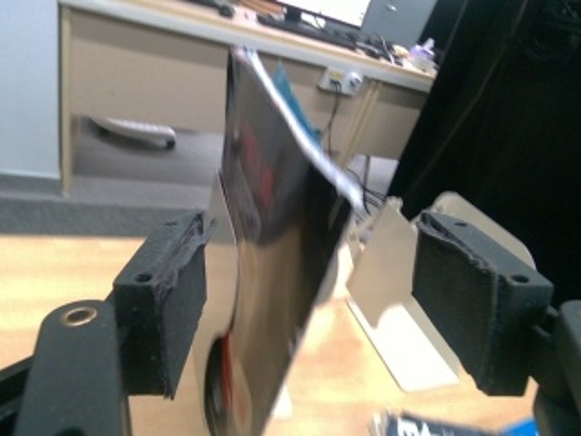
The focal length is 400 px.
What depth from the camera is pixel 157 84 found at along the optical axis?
54.85 inches

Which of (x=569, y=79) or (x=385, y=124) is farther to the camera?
(x=385, y=124)

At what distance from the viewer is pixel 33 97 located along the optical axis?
126.6 centimetres

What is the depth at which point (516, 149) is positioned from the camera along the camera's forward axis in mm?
1515

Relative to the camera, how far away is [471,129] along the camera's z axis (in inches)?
60.43

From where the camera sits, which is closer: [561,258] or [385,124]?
[561,258]

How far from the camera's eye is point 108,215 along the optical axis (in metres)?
1.48

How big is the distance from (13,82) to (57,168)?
0.33 m

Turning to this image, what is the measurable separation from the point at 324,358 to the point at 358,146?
5.062ft

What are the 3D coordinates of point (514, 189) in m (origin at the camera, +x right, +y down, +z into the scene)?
(0.840, -0.106, 1.521)

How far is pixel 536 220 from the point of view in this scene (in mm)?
1443

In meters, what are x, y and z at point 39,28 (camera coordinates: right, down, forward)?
(-0.771, -0.582, 1.157)

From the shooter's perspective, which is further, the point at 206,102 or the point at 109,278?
the point at 206,102

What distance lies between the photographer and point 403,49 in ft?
6.53

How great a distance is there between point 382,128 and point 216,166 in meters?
0.85

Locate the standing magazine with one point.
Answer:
(275, 208)

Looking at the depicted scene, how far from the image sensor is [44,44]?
3.895 feet

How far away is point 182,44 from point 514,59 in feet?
3.81
